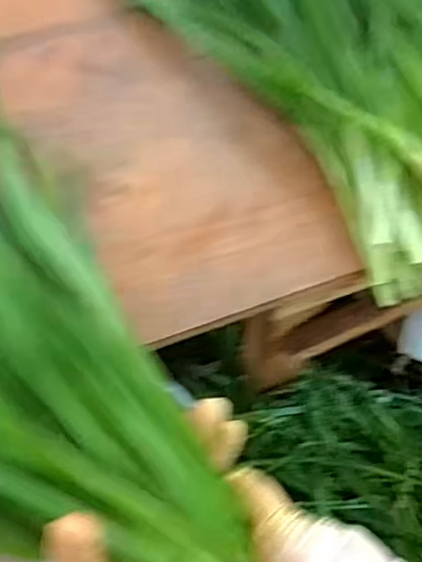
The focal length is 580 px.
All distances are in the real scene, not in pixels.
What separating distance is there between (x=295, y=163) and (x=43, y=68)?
0.189 metres

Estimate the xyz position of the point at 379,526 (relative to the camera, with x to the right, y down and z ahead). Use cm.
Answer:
(16.0, 23.2, 51.0)

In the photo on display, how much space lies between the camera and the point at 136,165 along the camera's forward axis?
1.336 ft

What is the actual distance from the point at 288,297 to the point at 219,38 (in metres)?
0.190

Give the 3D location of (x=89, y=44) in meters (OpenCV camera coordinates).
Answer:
(-0.084, -0.160, 0.448)

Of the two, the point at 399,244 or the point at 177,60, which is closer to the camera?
the point at 399,244

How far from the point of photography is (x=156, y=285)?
35.1cm

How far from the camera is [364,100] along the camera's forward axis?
0.389m

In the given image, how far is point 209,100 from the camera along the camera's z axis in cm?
42.3

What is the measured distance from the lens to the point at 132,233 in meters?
0.378

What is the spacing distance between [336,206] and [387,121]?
0.059 metres

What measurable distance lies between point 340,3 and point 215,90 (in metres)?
0.099

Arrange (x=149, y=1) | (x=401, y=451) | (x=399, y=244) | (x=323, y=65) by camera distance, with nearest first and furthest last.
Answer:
1. (x=399, y=244)
2. (x=323, y=65)
3. (x=149, y=1)
4. (x=401, y=451)

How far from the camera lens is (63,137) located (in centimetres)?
41.4

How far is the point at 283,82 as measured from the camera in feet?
1.347

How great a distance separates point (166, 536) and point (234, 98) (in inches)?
11.76

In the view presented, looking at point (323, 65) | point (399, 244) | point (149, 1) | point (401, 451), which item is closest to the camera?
point (399, 244)

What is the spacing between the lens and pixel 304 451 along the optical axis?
598mm

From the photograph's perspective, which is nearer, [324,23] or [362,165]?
[362,165]

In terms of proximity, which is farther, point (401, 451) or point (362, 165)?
point (401, 451)

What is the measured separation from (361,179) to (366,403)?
356mm

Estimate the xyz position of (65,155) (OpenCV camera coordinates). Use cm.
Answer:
(-9.5, -7.8, 40.7)

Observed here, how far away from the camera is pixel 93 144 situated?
41.3 cm
